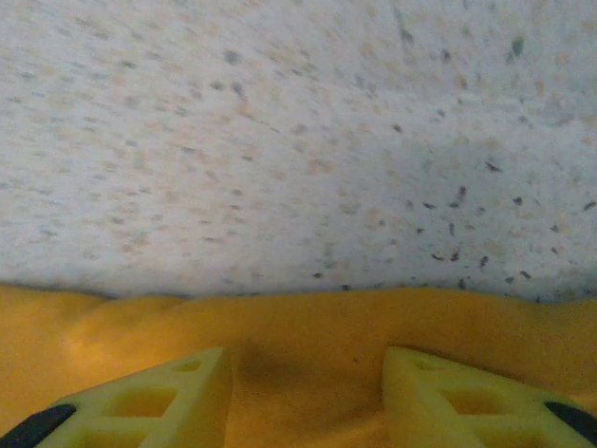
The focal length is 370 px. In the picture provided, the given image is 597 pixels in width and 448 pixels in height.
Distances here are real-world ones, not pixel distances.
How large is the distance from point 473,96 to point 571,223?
36 millimetres

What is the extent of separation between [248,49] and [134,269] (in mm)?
80

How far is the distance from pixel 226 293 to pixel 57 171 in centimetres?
7.9

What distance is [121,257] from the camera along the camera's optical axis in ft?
0.42

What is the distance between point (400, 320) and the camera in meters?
0.09

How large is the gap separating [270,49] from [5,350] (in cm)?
14.2

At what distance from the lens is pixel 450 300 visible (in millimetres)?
88

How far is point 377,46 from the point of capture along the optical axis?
0.09 metres

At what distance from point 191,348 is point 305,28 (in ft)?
0.30

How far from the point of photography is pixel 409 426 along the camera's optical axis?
0.07 metres

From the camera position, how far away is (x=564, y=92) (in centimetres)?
8.0

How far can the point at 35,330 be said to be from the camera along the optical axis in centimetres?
12.8

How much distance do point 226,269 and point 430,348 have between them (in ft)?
0.20

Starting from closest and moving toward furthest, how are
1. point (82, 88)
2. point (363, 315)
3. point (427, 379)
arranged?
1. point (427, 379)
2. point (363, 315)
3. point (82, 88)

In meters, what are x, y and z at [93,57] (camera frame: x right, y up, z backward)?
(-0.068, 0.055, -0.123)

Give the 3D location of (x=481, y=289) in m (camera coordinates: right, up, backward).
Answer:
(0.045, -0.016, -0.090)

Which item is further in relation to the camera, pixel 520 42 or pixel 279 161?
pixel 279 161

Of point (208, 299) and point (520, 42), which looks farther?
point (208, 299)

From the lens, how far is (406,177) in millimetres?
93

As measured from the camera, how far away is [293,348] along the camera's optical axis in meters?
0.10

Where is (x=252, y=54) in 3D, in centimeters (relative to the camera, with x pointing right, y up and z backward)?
(-1.3, 4.7, -10.4)

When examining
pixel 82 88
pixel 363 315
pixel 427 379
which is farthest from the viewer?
pixel 82 88
